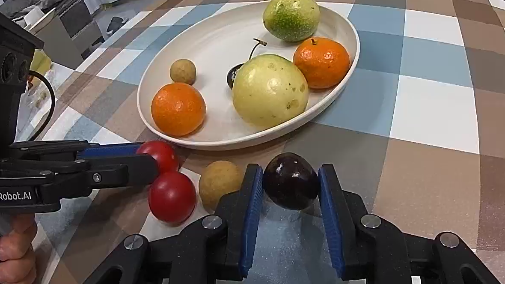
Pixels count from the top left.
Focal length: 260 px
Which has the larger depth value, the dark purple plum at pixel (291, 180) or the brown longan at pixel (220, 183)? The brown longan
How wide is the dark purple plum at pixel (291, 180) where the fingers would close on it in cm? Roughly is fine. 3 centimetres
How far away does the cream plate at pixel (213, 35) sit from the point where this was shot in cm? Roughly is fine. 30 centimetres
